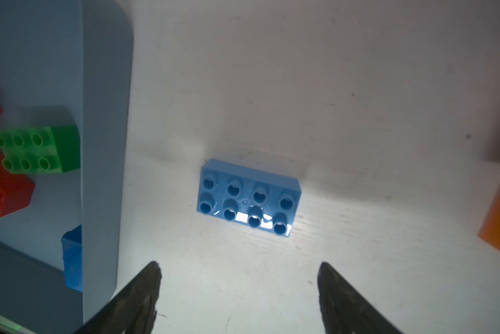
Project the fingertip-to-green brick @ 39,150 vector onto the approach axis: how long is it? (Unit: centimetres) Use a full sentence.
Projected onto the approach axis, the distance from the fingertips to the green brick @ 39,150 comes to 6.4 cm.
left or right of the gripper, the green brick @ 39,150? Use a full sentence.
To line up with the green brick @ 39,150, the gripper must shift left.
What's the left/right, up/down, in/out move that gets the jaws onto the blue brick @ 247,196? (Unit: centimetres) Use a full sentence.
Reaching the blue brick @ 247,196 means the fingers travel 0.7 cm to the right, 2.2 cm up and 3.0 cm forward.
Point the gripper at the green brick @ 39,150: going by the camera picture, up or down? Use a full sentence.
Per the wrist feed, pointing the jaws at the green brick @ 39,150 needs a move up.
